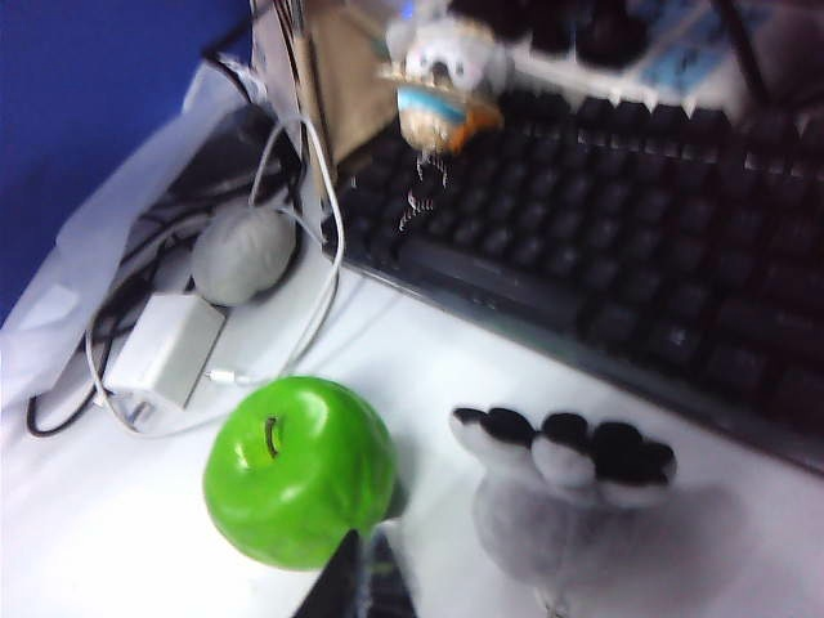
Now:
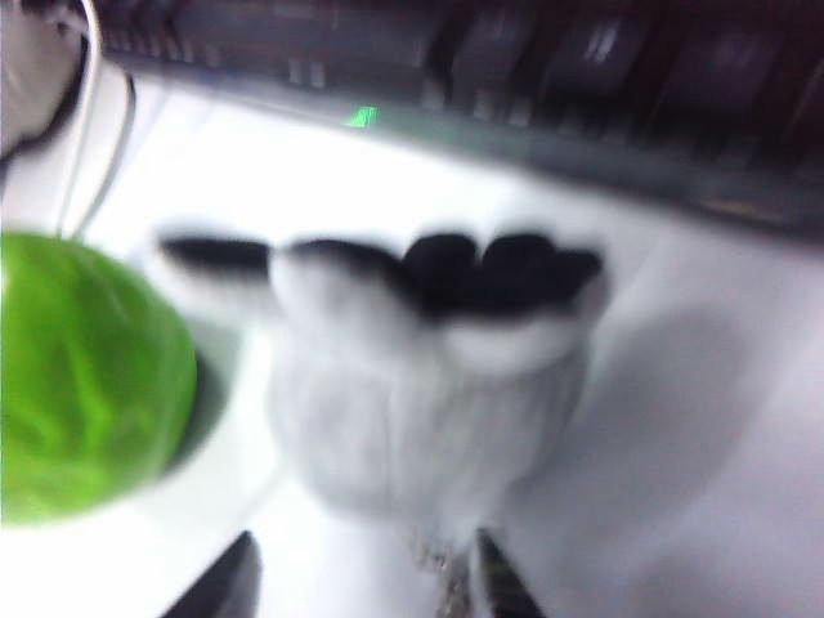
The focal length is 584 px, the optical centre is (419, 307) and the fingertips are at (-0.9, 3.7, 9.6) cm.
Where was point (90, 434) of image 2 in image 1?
[360, 509]
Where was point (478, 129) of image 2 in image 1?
[596, 360]
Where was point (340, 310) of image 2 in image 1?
[570, 470]
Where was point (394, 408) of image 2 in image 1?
[570, 519]
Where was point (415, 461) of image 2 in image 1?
[579, 549]
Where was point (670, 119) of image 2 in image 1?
[710, 383]
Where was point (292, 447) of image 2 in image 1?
[504, 532]
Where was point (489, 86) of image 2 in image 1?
[609, 341]
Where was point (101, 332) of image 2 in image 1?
[373, 448]
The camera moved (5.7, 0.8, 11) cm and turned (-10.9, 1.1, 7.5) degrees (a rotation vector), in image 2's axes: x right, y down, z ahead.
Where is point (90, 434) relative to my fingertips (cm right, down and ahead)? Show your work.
Match in image 1: (360, 509)
Lens distortion: small
Without the rotation = (360, 509) rotated by (10.9, -1.1, -7.5) degrees = (370, 398)
Disparity in x = 370 − 90 = 280 px
Pixels from centre = 370 − 419 = -49 px
Depth = (focal length × move right − pixels from centre × move ahead) / disparity = (584 × 5.7 − (-49) × 11) / 280 = (3328.8 − (-539)) / 280 = 3867.8 / 280 = 13.8 cm
Right of the camera = (x − centre x) × depth / focal length = (90 − 419) × 13.8 / 584 = -7.8 cm
Down from the camera = (y − centre y) × depth / focal length = (434 − 307) × 13.8 / 584 = 3.0 cm
Offset = (right, down, depth) − fingertips = (-7.8, 3.0, 13.8) − (-0.9, 3.7, 9.6) = (-6.9, -0.7, 4.2) cm
Is that point where the fingertips would close? no
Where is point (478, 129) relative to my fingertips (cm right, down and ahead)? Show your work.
Match in image 1: (596, 360)
Lens distortion: small
Without the rotation = (596, 360) rotated by (10.9, -1.1, -7.5) degrees = (583, 226)
Disparity in x = 583 − 478 = 105 px
Pixels from centre = 583 − 419 = 164 px
Depth = (focal length × move right − pixels from centre × move ahead) / disparity = (584 × 5.7 − 164 × 11) / 105 = (3328.8 − 1804) / 105 = 1524.8 / 105 = 14.5 cm
Right of the camera = (x − centre x) × depth / focal length = (478 − 419) × 14.5 / 584 = 1.5 cm
Down from the camera = (y − centre y) × depth / focal length = (129 − 307) × 14.5 / 584 = -4.4 cm
Offset = (right, down, depth) − fingertips = (1.5, -4.4, 14.5) − (-0.9, 3.7, 9.6) = (2.4, -8.1, 4.9) cm
Is that point where the fingertips would close? no
